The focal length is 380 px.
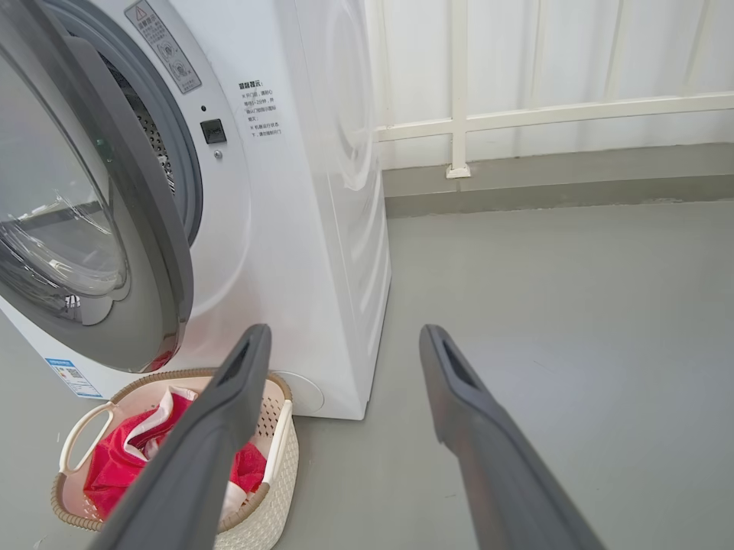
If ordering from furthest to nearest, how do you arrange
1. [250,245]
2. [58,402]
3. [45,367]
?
[45,367]
[58,402]
[250,245]

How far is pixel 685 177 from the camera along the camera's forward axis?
44.10 inches

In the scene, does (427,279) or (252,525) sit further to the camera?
(427,279)

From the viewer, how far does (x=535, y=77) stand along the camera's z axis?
4.050ft

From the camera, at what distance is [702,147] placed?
1.288 metres

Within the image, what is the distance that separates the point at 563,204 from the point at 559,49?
0.458 meters

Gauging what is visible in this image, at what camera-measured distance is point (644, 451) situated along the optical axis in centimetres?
55.3

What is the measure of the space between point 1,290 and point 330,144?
0.530m

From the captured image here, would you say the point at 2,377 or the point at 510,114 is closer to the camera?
the point at 2,377

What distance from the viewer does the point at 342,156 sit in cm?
51.7

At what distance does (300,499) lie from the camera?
0.534 m

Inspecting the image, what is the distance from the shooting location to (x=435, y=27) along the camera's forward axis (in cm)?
122.7

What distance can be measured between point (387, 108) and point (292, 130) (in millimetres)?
1103

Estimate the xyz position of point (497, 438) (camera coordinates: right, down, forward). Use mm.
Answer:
(25, 32, 73)

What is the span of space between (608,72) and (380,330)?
105.7cm

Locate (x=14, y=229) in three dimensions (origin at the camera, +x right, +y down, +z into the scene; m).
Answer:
(-0.498, -0.067, 0.481)

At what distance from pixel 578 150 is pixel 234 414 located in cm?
161.8

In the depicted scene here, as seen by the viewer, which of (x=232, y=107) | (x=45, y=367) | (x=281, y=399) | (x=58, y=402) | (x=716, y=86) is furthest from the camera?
(x=716, y=86)

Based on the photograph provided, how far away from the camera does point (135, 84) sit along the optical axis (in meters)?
0.373

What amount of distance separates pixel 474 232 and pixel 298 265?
827mm

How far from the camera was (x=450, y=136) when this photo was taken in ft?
4.614

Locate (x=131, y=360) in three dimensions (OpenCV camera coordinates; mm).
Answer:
(-298, 108, 438)

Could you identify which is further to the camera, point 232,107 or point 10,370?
point 10,370
